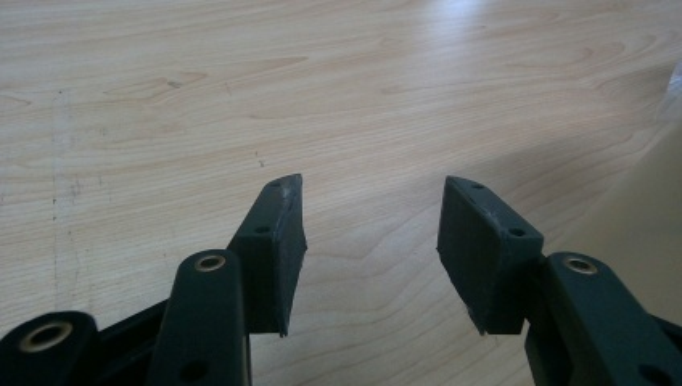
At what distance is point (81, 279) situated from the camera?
14.6 cm

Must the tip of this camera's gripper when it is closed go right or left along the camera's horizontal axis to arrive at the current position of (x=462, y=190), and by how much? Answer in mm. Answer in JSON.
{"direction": "right", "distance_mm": 23}

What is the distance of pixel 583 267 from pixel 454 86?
8.35 inches

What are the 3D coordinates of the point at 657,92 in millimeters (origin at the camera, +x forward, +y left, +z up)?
(277, -252, 81)

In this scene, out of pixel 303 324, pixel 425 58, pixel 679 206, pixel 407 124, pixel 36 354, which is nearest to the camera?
pixel 36 354

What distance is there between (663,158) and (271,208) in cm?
11.6

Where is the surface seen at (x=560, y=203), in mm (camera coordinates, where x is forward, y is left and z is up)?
(195, -124, -6)

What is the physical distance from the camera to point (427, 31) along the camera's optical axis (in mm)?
302

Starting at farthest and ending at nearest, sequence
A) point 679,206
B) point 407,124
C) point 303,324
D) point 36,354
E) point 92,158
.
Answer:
point 407,124
point 92,158
point 303,324
point 679,206
point 36,354

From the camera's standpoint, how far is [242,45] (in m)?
0.262

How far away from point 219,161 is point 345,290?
0.099 metres

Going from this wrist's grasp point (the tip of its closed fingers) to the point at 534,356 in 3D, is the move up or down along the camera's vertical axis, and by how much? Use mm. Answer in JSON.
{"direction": "down", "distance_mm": 25}

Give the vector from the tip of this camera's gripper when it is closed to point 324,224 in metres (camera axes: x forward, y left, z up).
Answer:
(0.060, 0.018, -0.008)

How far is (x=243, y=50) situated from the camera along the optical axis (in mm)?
259

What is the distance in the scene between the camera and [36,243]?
153 millimetres

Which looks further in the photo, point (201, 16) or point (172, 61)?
point (201, 16)

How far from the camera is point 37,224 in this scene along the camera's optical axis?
159 millimetres

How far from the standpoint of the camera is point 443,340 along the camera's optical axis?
0.144 meters

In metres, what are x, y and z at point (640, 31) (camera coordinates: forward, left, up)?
(0.342, -0.296, 0.160)

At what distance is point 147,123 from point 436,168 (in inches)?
6.76

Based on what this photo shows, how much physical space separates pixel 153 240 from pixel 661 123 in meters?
0.338

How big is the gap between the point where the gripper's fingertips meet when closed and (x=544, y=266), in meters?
0.054

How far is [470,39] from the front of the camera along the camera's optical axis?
300mm

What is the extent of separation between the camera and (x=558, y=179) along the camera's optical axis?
0.679ft

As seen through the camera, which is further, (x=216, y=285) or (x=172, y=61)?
(x=172, y=61)

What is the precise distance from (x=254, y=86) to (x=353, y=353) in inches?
6.98

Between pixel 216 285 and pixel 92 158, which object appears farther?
pixel 92 158
